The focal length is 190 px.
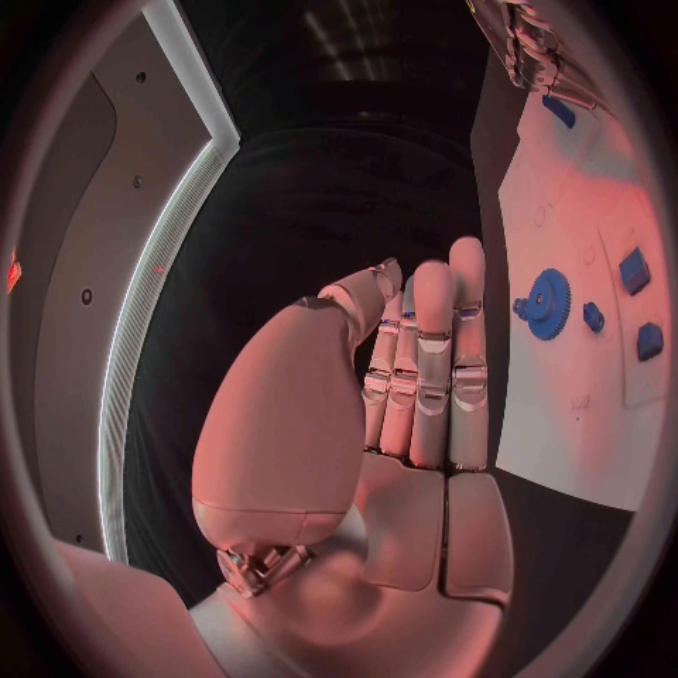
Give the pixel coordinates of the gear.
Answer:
(548,302)

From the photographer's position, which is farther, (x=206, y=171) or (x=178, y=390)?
(x=206, y=171)

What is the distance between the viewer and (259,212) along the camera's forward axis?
32.37 inches

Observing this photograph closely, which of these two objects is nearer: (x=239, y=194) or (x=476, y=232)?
(x=476, y=232)

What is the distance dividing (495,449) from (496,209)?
36.0cm

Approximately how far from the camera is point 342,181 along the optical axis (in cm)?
77.2

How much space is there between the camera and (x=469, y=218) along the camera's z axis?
0.638m

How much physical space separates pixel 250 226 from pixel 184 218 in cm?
59.7

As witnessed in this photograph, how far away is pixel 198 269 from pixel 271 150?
2.422 ft

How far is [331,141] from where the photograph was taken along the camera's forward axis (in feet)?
2.777

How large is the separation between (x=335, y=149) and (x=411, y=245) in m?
0.631

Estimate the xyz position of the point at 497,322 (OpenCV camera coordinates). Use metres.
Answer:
(0.253, -0.023, 0.248)

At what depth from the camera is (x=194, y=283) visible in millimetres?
815

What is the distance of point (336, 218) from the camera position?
73.5 cm

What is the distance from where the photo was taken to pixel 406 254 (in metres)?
0.655

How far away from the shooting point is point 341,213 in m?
0.736

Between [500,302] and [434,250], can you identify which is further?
[434,250]

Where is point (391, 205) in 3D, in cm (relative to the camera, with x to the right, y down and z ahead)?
(20.9, -44.9, 70.6)
